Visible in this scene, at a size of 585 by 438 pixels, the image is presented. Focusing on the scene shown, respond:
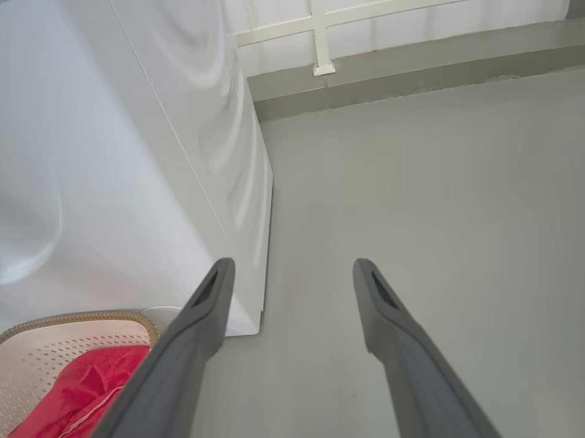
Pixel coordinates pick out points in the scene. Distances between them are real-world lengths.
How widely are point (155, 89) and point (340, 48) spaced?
41.39 inches

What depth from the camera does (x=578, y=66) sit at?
35.37 inches

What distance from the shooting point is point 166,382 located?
59mm

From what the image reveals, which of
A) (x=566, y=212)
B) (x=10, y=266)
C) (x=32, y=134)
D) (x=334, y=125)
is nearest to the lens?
(x=32, y=134)

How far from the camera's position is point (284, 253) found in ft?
1.933

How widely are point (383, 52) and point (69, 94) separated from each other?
112.4 cm

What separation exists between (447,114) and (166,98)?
81.6 centimetres

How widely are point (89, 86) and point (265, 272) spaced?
398mm

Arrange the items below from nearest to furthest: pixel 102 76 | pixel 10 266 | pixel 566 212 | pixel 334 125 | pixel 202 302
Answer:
pixel 202 302 → pixel 102 76 → pixel 10 266 → pixel 566 212 → pixel 334 125

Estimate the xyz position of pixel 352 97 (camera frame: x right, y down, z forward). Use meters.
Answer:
(0.189, -0.383, 0.986)

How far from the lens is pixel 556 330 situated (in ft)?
1.295

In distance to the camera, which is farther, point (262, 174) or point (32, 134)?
point (262, 174)

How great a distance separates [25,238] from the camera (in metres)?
0.318

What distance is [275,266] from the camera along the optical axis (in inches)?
22.52

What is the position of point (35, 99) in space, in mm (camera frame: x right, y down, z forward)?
(-180, -84, 205)

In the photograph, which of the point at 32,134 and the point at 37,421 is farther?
the point at 37,421

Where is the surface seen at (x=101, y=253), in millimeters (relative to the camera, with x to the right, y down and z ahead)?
(-205, 38, 311)

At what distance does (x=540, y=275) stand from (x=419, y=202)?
0.790ft

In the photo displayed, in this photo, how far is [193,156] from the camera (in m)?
0.309

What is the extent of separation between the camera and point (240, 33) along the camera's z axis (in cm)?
99.8

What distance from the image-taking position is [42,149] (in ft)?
0.765

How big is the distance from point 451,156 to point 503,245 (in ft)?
0.917

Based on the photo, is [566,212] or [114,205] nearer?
[114,205]
